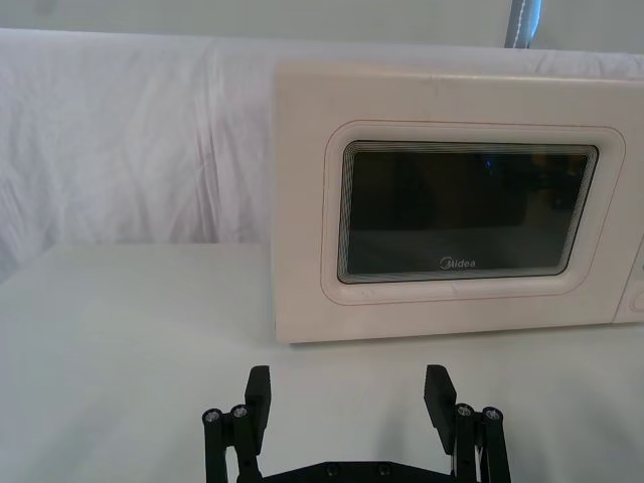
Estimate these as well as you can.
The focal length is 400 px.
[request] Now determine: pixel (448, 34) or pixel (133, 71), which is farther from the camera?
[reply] Pixel (448, 34)
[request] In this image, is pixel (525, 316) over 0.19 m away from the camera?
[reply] Yes
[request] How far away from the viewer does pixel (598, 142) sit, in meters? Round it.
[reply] 0.33 m
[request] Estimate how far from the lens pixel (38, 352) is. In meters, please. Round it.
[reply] 0.37 m
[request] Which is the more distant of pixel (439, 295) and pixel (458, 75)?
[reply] Pixel (439, 295)
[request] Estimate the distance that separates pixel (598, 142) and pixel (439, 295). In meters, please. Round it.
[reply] 0.19 m
